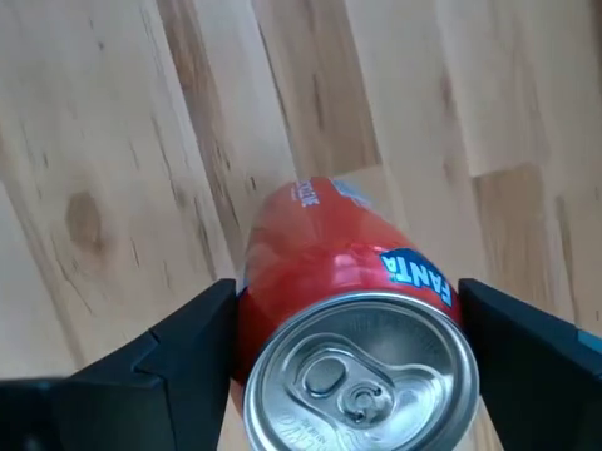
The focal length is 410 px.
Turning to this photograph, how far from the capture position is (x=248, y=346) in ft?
0.30

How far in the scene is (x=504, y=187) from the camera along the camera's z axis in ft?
0.69

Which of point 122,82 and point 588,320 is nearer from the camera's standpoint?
point 122,82

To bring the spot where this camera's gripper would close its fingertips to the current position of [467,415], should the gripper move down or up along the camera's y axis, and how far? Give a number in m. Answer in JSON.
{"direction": "down", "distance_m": 0.025}

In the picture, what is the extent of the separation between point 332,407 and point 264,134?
0.15 m

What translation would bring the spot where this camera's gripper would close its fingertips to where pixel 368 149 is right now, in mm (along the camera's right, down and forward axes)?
(19, -58, 99)

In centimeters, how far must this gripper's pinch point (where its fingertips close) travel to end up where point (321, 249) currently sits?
2.2

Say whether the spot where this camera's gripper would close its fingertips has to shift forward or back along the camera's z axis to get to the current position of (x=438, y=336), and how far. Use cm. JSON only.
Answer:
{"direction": "back", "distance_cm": 2.1}

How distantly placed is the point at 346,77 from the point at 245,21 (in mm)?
55

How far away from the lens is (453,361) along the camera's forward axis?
0.09 metres

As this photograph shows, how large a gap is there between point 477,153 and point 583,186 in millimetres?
63

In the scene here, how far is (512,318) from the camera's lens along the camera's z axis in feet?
0.26

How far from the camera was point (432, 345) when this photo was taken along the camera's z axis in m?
0.09

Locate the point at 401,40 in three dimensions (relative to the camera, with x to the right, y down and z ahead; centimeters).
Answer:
(5.0, -9.2, 20.0)

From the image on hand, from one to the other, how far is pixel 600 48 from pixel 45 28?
0.27 meters

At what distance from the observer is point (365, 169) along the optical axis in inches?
8.20

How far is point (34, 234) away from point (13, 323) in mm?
48

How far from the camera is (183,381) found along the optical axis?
0.218 ft

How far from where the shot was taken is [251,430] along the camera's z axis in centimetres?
8.6

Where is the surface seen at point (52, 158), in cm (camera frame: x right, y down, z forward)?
(-12.1, -3.3, 20.4)

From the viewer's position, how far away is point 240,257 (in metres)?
0.21

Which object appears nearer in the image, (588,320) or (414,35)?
(414,35)

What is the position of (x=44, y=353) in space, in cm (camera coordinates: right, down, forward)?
(-13.3, 6.7, 21.7)

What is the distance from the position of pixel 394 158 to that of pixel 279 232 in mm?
108

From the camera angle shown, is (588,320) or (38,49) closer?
(38,49)
